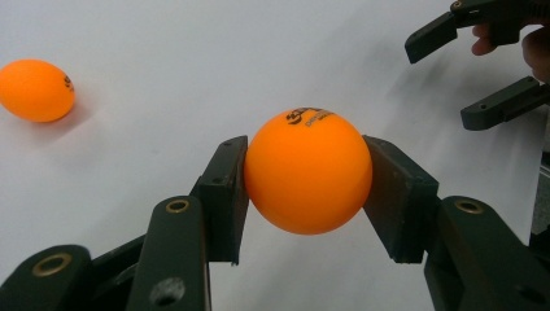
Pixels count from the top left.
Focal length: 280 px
Estimate the depth separation of pixel column 420, row 100 relative to pixel column 414, row 274. Give it in centimetres.
Answer: The depth offset of pixel column 420, row 100 relative to pixel column 414, row 274 is 7.8 cm.
How far is pixel column 279, row 49 away from pixel column 535, row 188, in centimetres?
Answer: A string stretched from pixel column 279, row 49 to pixel column 535, row 188 would measure 24.0 cm.
Give me the depth of pixel column 90, row 42. Give it in centimetres.
Answer: From the look of it, pixel column 90, row 42 is 24.0 cm from the camera.
What distance separates pixel column 279, row 49 from the camera, in centimetres?
Answer: Looking through the camera, pixel column 279, row 49 is about 26.4 cm away.
